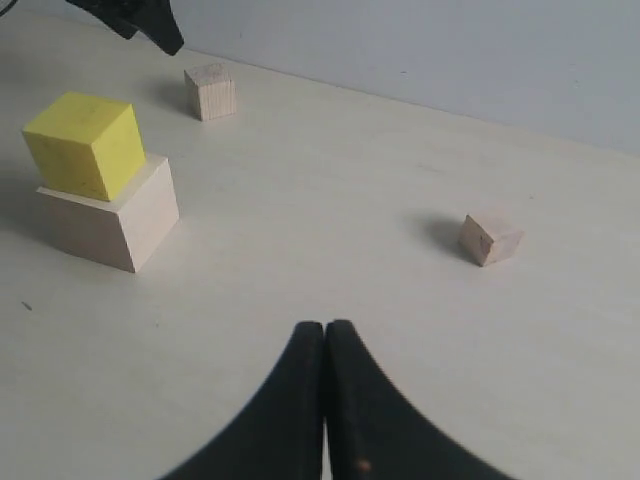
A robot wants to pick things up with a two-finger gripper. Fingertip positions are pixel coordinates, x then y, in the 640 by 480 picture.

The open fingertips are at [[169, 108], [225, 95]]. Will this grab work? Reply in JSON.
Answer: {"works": false, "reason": "finger_hits_object"}

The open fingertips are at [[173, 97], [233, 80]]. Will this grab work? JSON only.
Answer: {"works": true}

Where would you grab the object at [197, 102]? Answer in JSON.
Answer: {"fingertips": [[184, 102], [236, 89]]}

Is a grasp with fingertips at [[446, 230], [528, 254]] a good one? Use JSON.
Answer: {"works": true}

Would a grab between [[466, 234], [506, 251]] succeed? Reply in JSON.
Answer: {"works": false, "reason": "too_narrow"}

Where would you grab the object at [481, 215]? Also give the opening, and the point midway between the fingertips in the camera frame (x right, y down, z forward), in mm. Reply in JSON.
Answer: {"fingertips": [[450, 228], [524, 258]], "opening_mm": 76, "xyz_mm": [171, 22, 503]}

